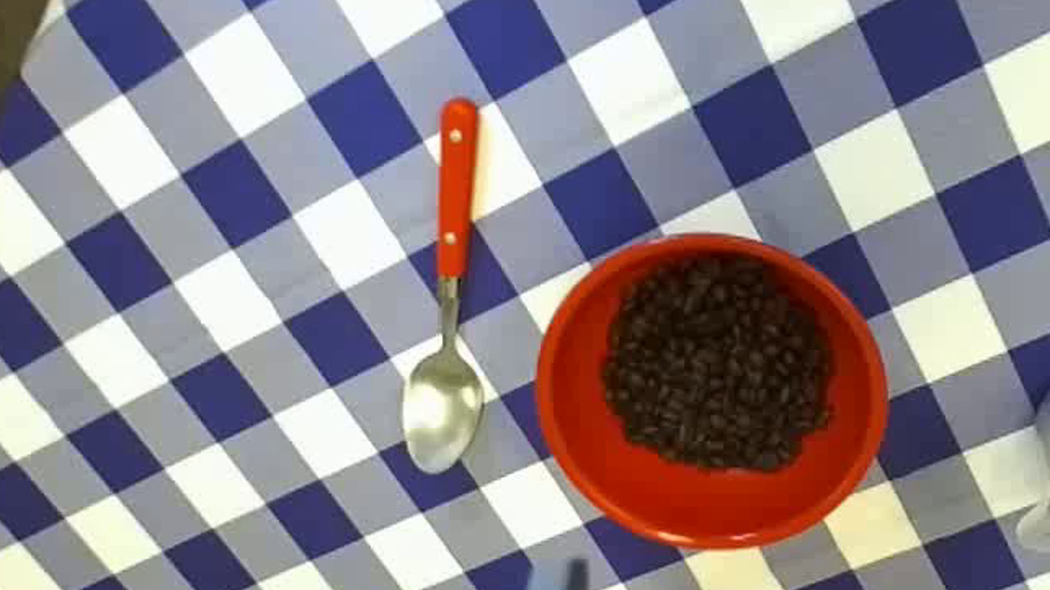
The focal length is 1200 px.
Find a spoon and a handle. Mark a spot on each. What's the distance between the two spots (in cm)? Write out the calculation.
Spoon: pixel (441, 399), depth ≈ 63.0 cm
Handle: pixel (462, 121), depth ≈ 56.5 cm
Gap across the image ≈ 12.9 cm
Depth gap = 63.0 − 56.5 = 6.5 cm
Distance = √(gap across the image² + depth gap²) = √(12.9² + 6.5²) = 14.4 cm
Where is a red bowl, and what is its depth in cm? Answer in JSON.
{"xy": [688, 505], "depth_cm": 61.4}
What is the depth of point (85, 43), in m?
0.58
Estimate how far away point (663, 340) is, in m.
0.60
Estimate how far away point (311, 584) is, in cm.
72.8
